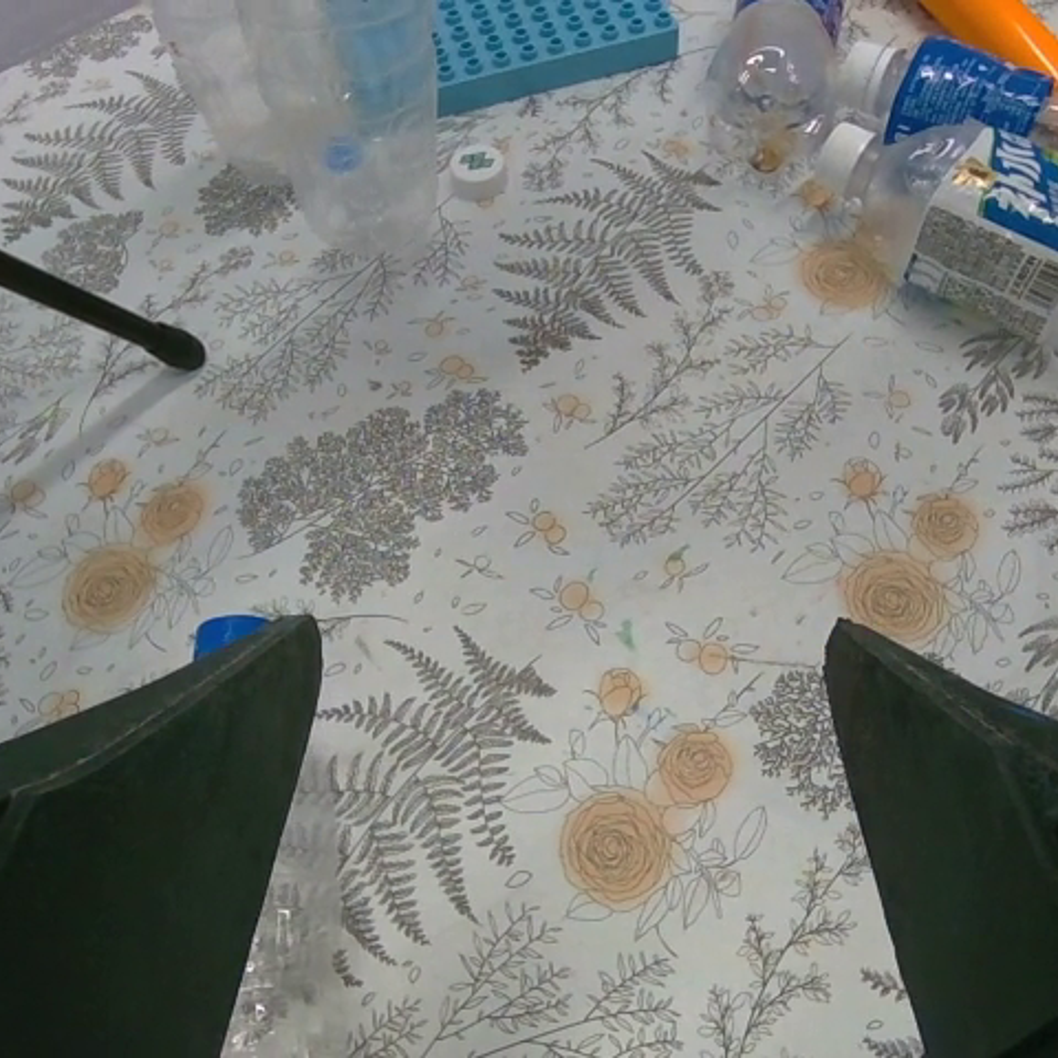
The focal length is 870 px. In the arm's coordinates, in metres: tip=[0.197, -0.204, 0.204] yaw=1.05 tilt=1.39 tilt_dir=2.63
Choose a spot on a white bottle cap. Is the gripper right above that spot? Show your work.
White bottle cap: at (860, 71)
Going straight down, the gripper lands at: (591, 836)
Gap right in the picture ≈ 0.133 m
Gap up in the picture ≈ 0.355 m
Picture right, in the arm's axes = (cos(yaw), sin(yaw)) = (cos(1.05), sin(1.05)) = (0.498, 0.867)
Picture up, in the arm's axes = (-sin(yaw), cos(yaw)) = (-0.867, 0.498)
Move = gap right × picture right + gap up × picture up = 0.133 × (0.498, 0.867) + 0.355 × (-0.867, 0.498) = (-0.242, 0.292) m
Target = tip + move = (0.197, -0.204) + (-0.242, 0.292) = (-0.045, 0.088) m
Distance to move = √((-0.242)² + 0.292²) = 0.379 m
Lined up (within 0.02 m)? 0.379 ≥ 0.02, so no
